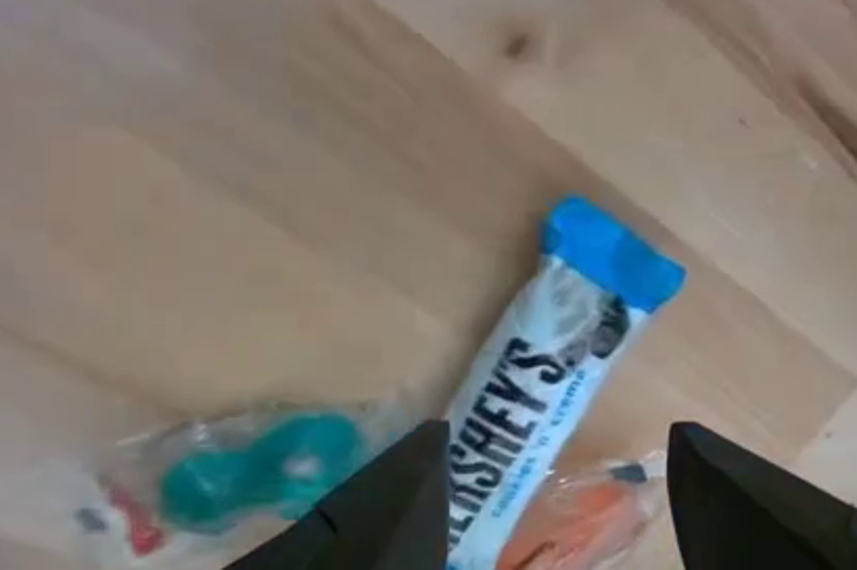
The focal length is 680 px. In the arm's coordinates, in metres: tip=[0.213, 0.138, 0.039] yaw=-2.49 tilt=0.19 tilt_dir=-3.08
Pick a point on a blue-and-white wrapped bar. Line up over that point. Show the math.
Blue-and-white wrapped bar: at (527, 424)
Going straight down, the gripper lands at: (535, 360)
Offset right in the image: about -0.002 m
Offset up in the image: about -0.014 m
Image right, in the arm's axes = (cos(yaw), sin(yaw)) = (cos(-2.49), sin(-2.49)) = (-0.795, -0.606)
Image up, in the arm's axes = (-sin(yaw), cos(yaw)) = (0.606, -0.795)
Move = offset right * image right + offset up * image up = -0.002 * (-0.795, -0.606) + (-0.014) * (0.606, -0.795) = (-0.007, 0.012) m
Target = tip + move = (0.213, 0.138) + (-0.007, 0.012) = (0.206, 0.150) m
Distance to move = sqrt((-0.007)^2 + 0.012^2) = 0.014 m
Lined up before the move (within 0.02 m)? 0.014 < 0.02, so yes
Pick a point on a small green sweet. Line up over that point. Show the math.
Small green sweet: at (245, 475)
Going straight down, the gripper lands at: (535, 360)
Offset right in the image: about -0.063 m
Offset up in the image: about -0.025 m
Image right, in the arm's axes = (cos(yaw), sin(yaw)) = (cos(-2.49), sin(-2.49)) = (-0.795, -0.606)
Image up, in the arm's axes = (-sin(yaw), cos(yaw)) = (0.606, -0.795)
Move = offset right * image right + offset up * image up = -0.063 * (-0.795, -0.606) + (-0.025) * (0.606, -0.795) = (0.035, 0.058) m
Target = tip + move = (0.213, 0.138) + (0.035, 0.058) = (0.248, 0.196) m
Distance to move = sqrt(0.035^2 + 0.058^2) = 0.068 m
Lined up before the move (within 0.02 m)? 0.068 >= 0.02, so no
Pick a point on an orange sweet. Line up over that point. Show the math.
Orange sweet: at (567, 541)
Going straight down, the gripper lands at: (535, 360)
Offset right in the image: about 0.011 m
Offset up in the image: about -0.060 m
Image right, in the arm's axes = (cos(yaw), sin(yaw)) = (cos(-2.49), sin(-2.49)) = (-0.795, -0.606)
Image up, in the arm's axes = (-sin(yaw), cos(yaw)) = (0.606, -0.795)
Move = offset right * image right + offset up * image up = 0.011 * (-0.795, -0.606) + (-0.060) * (0.606, -0.795) = (-0.045, 0.041) m
Target = tip + move = (0.213, 0.138) + (-0.045, 0.041) = (0.168, 0.179) m
Distance to move = sqrt((-0.045)^2 + 0.041^2) = 0.061 m
Lined up before the move (within 0.02 m)? 0.061 >= 0.02, so no
